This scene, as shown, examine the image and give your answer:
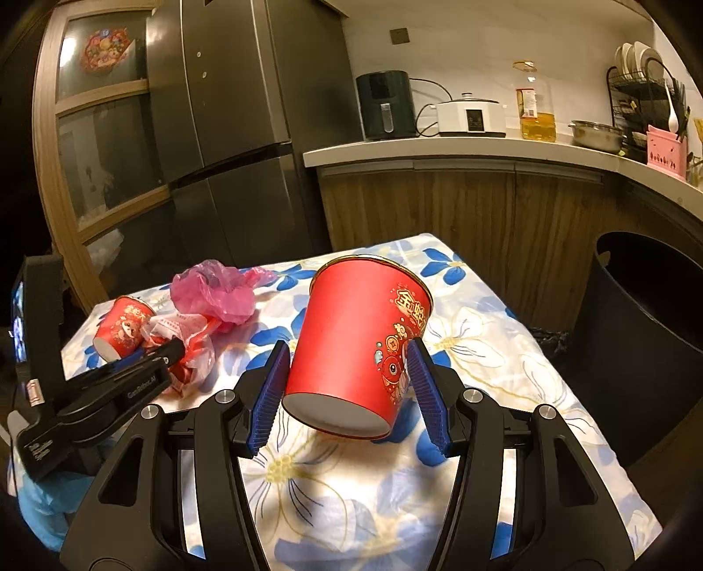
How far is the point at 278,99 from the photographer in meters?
0.64

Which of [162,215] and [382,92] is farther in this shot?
[162,215]

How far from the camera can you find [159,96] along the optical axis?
71.9 cm

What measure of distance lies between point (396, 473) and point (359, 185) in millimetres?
768

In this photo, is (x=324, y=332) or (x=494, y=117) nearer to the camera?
(x=324, y=332)

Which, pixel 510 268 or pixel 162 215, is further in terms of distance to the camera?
pixel 162 215

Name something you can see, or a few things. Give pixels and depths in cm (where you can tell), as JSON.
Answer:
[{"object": "wooden counter", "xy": [462, 154], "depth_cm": 60.7}, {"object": "wrapper", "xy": [193, 343], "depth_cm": 19.3}, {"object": "black trash bin", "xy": [650, 347]}]

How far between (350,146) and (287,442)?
74.4cm

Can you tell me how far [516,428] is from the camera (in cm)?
6.1

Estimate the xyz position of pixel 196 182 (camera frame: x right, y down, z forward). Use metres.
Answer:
(-0.590, -0.375, 0.875)

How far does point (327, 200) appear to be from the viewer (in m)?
0.85

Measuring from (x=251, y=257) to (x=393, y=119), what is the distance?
0.74 metres

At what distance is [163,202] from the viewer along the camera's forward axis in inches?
39.97

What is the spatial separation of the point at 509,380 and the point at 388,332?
13.8 cm

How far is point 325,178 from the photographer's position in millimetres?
811

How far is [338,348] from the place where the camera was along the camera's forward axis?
0.10 metres

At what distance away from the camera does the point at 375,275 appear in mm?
133

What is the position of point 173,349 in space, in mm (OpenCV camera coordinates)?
(-129, 52, 163)
